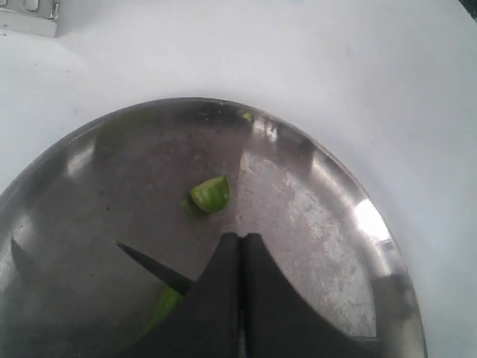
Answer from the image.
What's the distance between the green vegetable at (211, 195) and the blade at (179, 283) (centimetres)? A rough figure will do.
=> 5
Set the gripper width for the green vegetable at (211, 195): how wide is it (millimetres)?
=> 21
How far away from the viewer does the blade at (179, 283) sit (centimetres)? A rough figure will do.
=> 19
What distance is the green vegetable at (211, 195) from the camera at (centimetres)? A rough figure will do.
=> 21
